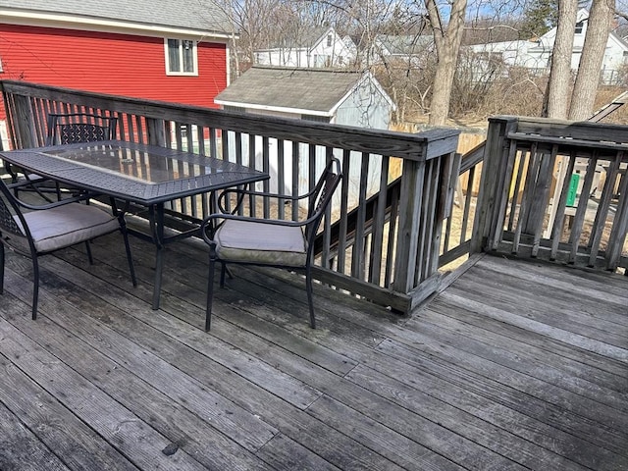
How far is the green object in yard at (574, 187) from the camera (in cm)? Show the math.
Edges: (575, 172), (570, 206)
Real span ≈ 41.0 cm
Span in pixels = √((575 − 570)² + (206 − 172)²) = 34 px
Focal length ≈ 470 px
Depth = focal length × real span ÷ span in pixels = 470 × 41.0 ÷ 34 = 566.8 cm
